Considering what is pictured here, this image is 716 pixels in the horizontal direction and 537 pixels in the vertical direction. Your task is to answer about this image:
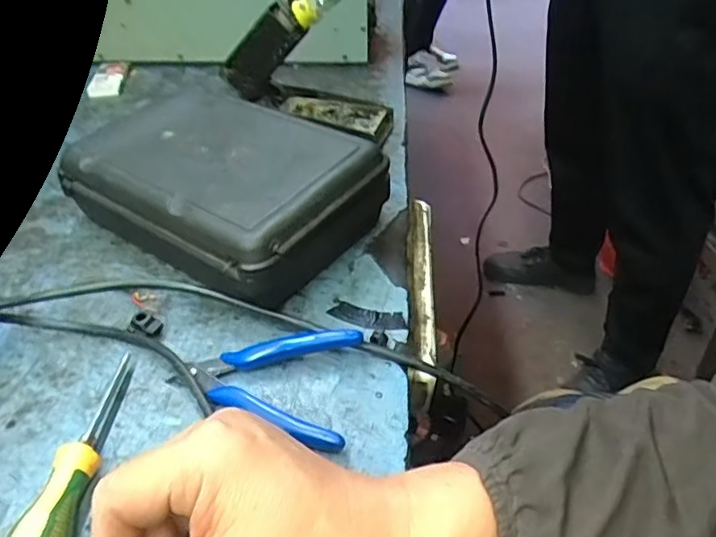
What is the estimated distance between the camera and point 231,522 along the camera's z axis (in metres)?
0.22

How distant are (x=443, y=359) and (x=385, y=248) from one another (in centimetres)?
105.2

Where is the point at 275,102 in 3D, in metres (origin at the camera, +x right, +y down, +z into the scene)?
(-0.090, -0.180, 0.640)

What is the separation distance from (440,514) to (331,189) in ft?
0.78

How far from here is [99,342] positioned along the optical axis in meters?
0.40

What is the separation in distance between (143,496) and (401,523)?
105 mm

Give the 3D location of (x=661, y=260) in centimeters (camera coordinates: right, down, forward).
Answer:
(59.7, -1.5, 115.9)

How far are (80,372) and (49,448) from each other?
56 mm

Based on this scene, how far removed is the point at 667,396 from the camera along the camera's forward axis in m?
0.32

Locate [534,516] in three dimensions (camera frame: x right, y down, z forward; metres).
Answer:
(0.076, 0.106, 0.253)

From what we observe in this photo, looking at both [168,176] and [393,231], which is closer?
[168,176]

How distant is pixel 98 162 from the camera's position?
46.3 centimetres

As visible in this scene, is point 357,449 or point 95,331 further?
point 95,331

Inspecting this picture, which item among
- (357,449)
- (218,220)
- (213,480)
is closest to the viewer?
(213,480)

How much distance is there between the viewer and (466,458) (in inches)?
11.40

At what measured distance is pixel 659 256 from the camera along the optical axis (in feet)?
3.78

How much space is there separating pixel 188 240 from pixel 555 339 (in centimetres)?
126.1

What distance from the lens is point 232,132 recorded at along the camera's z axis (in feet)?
1.61

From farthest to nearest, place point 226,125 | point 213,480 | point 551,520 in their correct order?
point 226,125, point 551,520, point 213,480

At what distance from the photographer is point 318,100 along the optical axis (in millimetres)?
646

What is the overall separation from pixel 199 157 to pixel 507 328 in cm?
121.2

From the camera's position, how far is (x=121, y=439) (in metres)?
0.35
